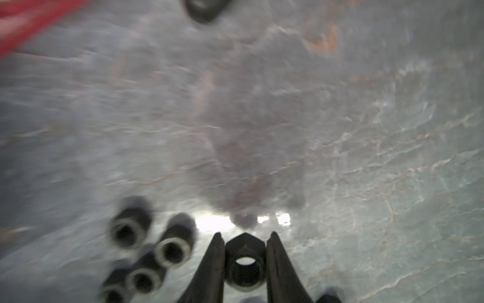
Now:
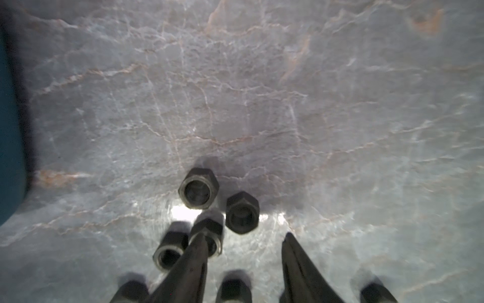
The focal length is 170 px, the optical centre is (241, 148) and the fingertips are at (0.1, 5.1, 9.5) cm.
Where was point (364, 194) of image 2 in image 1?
[297, 211]
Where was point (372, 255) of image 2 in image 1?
[319, 268]
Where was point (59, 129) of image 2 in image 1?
out of view
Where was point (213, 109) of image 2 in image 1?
[132, 152]
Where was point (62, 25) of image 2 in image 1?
out of view
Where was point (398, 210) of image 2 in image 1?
[335, 222]
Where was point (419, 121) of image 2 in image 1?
[337, 135]
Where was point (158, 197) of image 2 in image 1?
[99, 239]
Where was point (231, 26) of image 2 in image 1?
[133, 75]
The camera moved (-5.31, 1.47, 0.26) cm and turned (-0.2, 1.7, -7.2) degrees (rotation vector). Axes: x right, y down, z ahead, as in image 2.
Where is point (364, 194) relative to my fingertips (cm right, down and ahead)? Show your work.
In image 1: (297, 211)
Lens distortion: small
Corrected for the turn = (297, 211) rotated by (0.2, -1.7, 7.2) degrees = (283, 216)
Shift in x = 283 - 364 = -81 px
Pixels from centre = 283 - 241 = 42 px
Depth = (focal length * move right - pixels from centre * move ahead) / shift = (170 * (-5.31) - 42 * 0.26) / (-81) = (-902.7 - 10.92) / (-81) = -913.62 / (-81) = 11.3 cm
Right of the camera: about 8.1 cm
Down from the camera: about 2.8 cm
From the fingertips = (right, down, depth) - fingertips = (8.1, 2.8, 11.3) - (0.1, 5.1, 9.5) = (8.0, -2.3, 1.8) cm
Between the fingers? no
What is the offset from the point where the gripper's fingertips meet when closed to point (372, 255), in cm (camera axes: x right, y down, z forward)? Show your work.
In image 1: (319, 268)
Lens distortion: small
Corrected for the turn = (319, 268) rotated by (0.2, -1.7, 7.2) degrees = (298, 274)
Shift in x = 298 - 372 = -74 px
Pixels from centre = 298 - 241 = 57 px
Depth = (focal length * move right - pixels from centre * move ahead) / shift = (170 * (-5.31) - 57 * 0.26) / (-74) = (-902.7 - 14.82) / (-74) = -917.52 / (-74) = 12.4 cm
Right of the camera: about 9.6 cm
Down from the camera: about 7.3 cm
From the fingertips = (right, down, depth) - fingertips = (9.6, 7.3, 12.4) - (0.1, 5.1, 9.5) = (9.5, 2.2, 2.9) cm
Between the fingers? no
